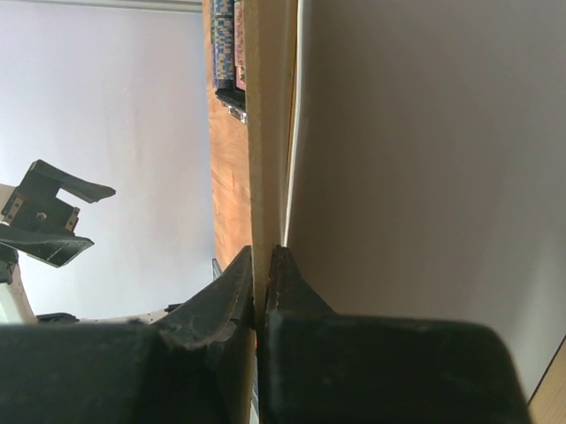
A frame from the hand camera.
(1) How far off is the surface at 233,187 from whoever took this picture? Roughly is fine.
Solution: 77 centimeters.
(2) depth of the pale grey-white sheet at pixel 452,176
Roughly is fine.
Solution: 21 centimeters.
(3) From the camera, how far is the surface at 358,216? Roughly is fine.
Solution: 26 centimeters.
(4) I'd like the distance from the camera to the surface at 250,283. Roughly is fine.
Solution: 10 centimeters.
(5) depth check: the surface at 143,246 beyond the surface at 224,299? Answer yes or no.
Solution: Yes.
